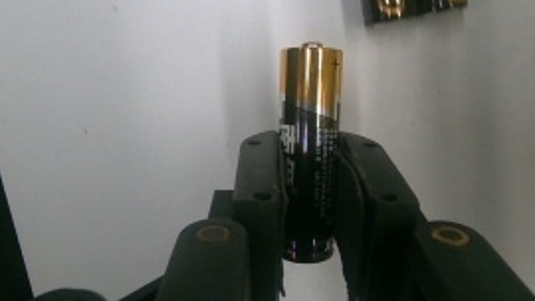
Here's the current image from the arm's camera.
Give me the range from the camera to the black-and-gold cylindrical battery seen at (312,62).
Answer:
about 9.5 cm
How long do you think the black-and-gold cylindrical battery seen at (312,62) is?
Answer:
about 5.2 cm
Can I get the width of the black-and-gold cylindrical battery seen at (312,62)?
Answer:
about 1.2 cm
